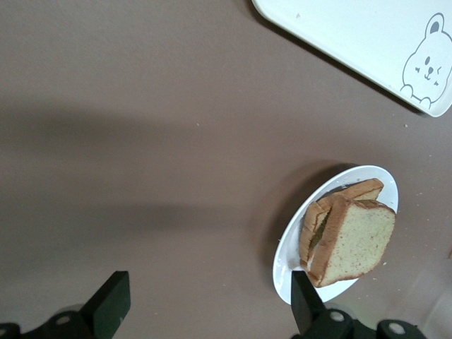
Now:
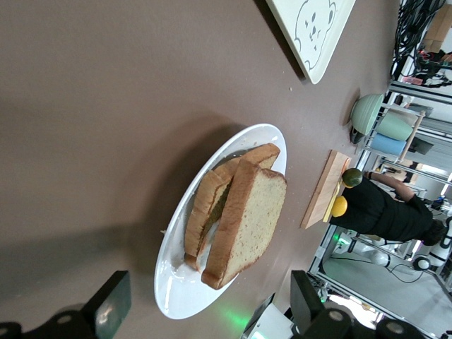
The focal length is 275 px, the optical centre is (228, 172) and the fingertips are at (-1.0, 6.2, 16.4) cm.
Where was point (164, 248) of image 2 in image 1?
[279, 250]
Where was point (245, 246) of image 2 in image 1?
[344, 261]
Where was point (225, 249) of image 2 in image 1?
[323, 259]
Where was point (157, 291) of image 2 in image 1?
[275, 281]
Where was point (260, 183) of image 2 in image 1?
[354, 213]
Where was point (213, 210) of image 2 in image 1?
[318, 229]
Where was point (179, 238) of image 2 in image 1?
[295, 246]
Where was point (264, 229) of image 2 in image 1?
[368, 250]
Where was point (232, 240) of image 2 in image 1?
[328, 253]
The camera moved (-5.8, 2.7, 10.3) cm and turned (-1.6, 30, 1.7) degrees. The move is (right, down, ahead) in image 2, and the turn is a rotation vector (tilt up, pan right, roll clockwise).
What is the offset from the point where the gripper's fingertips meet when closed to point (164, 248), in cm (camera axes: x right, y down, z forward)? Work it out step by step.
In image 1: (279, 250)
Lens distortion: small
Corrected for the turn = (279, 250) rotated by (1.6, -30, -1.7) degrees = (133, 245)
Shift in x = 133 - 164 = -31 px
Pixels from centre = 133 - 228 = -95 px
Depth = (focal length × move right - pixels from centre × move ahead) / shift = (275 × (-5.8) - (-95) × 10.3) / (-31) = (-1595 - (-978.5)) / (-31) = -616.5 / (-31) = 19.9 cm
Right of the camera = (x - centre x) × depth / focal length = (164 - 228) × 19.9 / 275 = -4.6 cm
Down from the camera = (y - centre y) × depth / focal length = (248 - 172) × 19.9 / 275 = 5.5 cm
From the fingertips = (right, down, depth) - fingertips = (-4.6, 5.5, 19.9) - (-1.0, 6.2, 16.4) = (-3.6, -0.7, 3.5) cm
Is that point where the fingertips would close? no
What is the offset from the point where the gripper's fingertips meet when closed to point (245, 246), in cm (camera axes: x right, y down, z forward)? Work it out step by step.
In image 1: (344, 261)
Lens distortion: small
Corrected for the turn = (344, 261) rotated by (1.6, -30, -1.7) degrees = (196, 245)
Shift in x = 196 - 245 = -49 px
Pixels from centre = 196 - 228 = -32 px
Depth = (focal length × move right - pixels from centre × move ahead) / shift = (275 × (-5.8) - (-32) × 10.3) / (-49) = (-1595 - (-329.6)) / (-49) = -1265.4 / (-49) = 25.8 cm
Right of the camera = (x - centre x) × depth / focal length = (245 - 228) × 25.8 / 275 = 1.6 cm
Down from the camera = (y - centre y) × depth / focal length = (246 - 172) × 25.8 / 275 = 6.9 cm
From the fingertips = (right, down, depth) - fingertips = (1.6, 6.9, 25.8) - (-1.0, 6.2, 16.4) = (2.6, 0.7, 9.4) cm
Is that point where the fingertips would close? no
